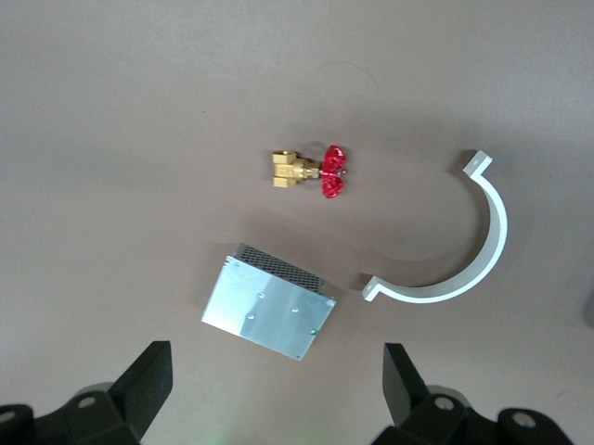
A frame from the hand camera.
I need to know which of the red valve seen at 335,159 and the grey metal box seen at 266,301 is farther from the camera. Answer: The grey metal box.
Would you mind estimating how wide the grey metal box seen at 266,301 is? Answer: Around 12.9 cm.
What's the spatial distance between the grey metal box seen at 266,301 and the red valve seen at 335,159? Answer: Around 17.7 cm.
Estimate the distance between the camera and the white curved clip seen at 462,282. Answer: Around 40.1 cm.
